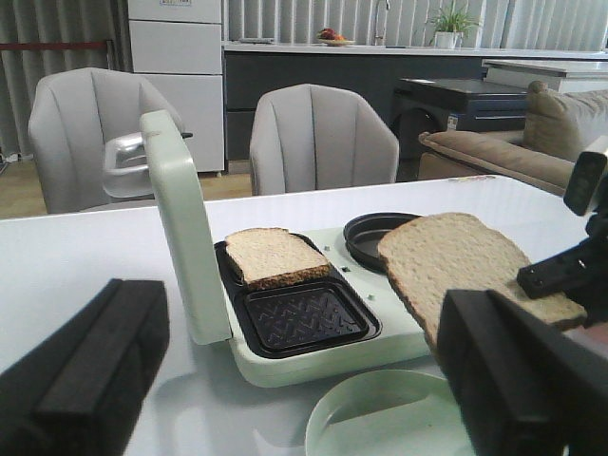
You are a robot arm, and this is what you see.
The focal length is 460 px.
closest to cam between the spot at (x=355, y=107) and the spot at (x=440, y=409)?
The spot at (x=440, y=409).
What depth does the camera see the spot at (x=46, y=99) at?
About 4.8ft.
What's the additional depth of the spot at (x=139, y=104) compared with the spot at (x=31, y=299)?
About 3.4ft.
